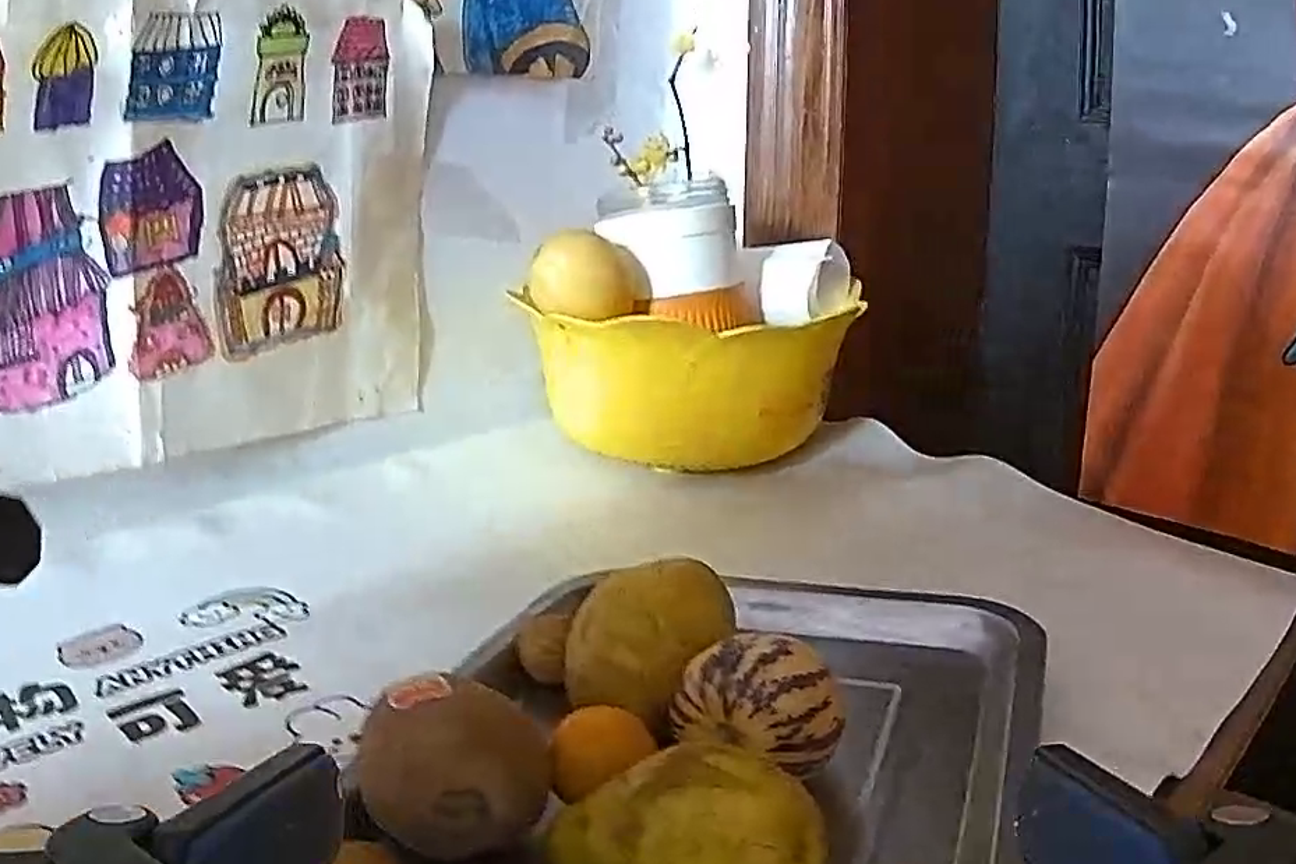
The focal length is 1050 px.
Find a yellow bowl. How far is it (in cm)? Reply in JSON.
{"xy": [639, 388], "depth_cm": 56.6}
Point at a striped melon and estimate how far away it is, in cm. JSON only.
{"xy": [755, 690], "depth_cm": 30.0}
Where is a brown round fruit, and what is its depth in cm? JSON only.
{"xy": [454, 772], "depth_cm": 27.1}
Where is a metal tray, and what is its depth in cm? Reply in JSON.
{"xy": [942, 677], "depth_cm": 38.0}
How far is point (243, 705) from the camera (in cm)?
36.3
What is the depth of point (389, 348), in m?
0.612
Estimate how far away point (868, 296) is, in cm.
72.7
